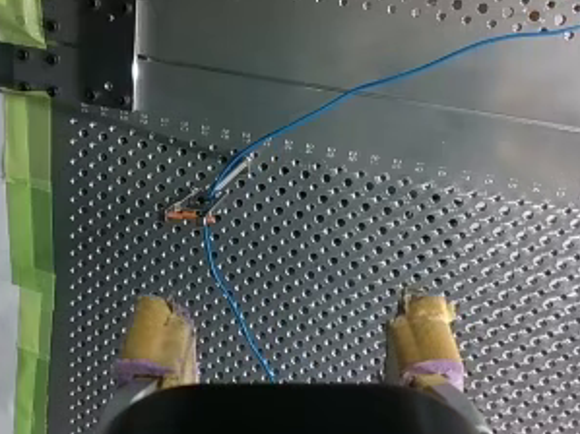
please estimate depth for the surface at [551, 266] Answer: Close to 528 millimeters.
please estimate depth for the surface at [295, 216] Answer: Close to 557 millimeters.
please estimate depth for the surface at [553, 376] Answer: Close to 562 millimeters.
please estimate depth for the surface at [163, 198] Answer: Close to 575 millimeters.
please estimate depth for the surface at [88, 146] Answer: Close to 572 millimeters.
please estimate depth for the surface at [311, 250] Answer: Close to 565 millimeters.
